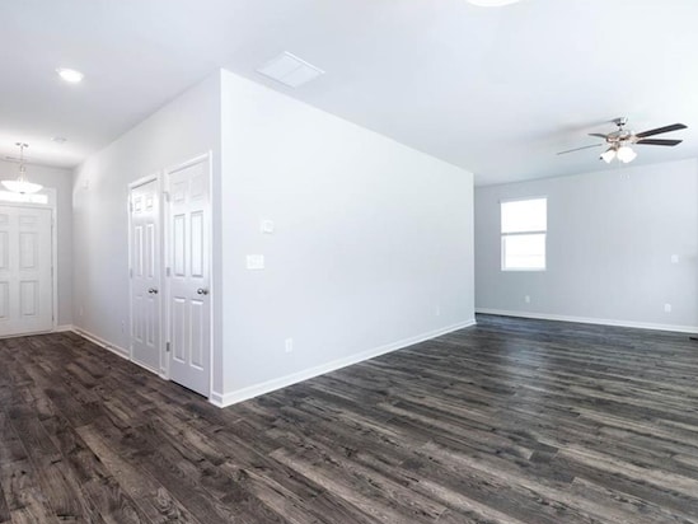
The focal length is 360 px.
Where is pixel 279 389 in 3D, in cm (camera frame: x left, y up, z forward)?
(63, -117, 333)

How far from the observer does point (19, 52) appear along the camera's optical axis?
2802 mm

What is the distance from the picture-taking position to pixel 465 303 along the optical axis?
20.6 ft

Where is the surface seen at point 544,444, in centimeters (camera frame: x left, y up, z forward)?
(-127, -118, 227)

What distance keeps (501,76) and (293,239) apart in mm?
2328

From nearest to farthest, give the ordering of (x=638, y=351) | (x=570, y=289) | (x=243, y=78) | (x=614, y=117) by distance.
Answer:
(x=243, y=78)
(x=614, y=117)
(x=638, y=351)
(x=570, y=289)

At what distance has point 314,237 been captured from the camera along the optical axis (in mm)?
3712

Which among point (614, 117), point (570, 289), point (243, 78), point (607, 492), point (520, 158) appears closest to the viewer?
point (607, 492)

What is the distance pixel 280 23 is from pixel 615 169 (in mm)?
6349

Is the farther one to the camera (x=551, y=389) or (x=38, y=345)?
(x=38, y=345)

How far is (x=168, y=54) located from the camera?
109 inches

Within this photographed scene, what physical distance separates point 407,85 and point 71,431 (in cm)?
373

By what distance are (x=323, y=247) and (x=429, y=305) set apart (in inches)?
90.6

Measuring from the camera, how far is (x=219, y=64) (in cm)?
289

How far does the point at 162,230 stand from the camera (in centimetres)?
379

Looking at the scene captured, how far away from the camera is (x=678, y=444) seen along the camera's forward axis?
7.31 ft

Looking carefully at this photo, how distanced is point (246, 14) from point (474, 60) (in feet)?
5.50

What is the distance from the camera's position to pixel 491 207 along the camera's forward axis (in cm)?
767

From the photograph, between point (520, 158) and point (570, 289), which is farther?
point (570, 289)

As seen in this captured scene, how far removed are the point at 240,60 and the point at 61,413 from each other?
121 inches

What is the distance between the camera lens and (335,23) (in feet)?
7.71

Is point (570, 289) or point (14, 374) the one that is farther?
point (570, 289)

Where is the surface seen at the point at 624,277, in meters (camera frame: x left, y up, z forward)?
(-4.86, -0.28, 6.10)
